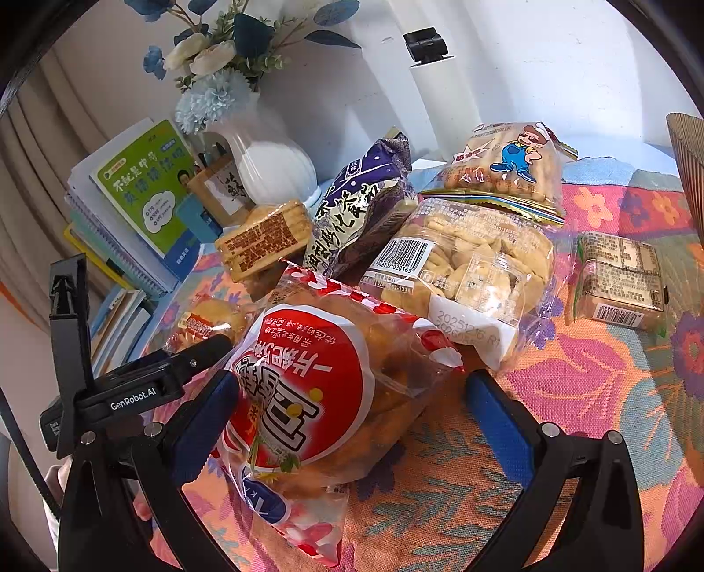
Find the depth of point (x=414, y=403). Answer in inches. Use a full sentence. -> The camera is separated from point (x=414, y=403) by 3.4 in.
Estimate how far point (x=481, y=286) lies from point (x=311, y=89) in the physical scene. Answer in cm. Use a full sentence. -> A straight line from point (x=311, y=89) to point (x=481, y=286) would be 32.4 cm long.
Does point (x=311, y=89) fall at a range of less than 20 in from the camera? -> yes
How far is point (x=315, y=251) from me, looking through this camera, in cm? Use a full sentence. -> The z-distance from the camera to point (x=315, y=251) is 16.4 cm.
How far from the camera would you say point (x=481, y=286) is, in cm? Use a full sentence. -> Point (x=481, y=286) is at a depth of 9.2 cm.
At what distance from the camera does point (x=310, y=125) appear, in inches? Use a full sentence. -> Seen from the camera, point (x=310, y=125) lies at a depth of 12.3 in.
